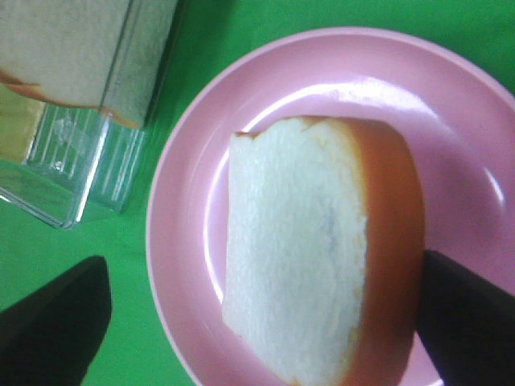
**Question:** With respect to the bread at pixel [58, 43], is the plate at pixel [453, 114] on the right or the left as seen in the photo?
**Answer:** right

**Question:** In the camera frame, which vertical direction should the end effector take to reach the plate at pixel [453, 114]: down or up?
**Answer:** up

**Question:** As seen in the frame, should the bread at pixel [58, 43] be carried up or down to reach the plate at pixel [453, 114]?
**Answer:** down

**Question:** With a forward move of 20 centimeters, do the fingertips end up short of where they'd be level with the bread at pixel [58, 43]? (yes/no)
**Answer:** no

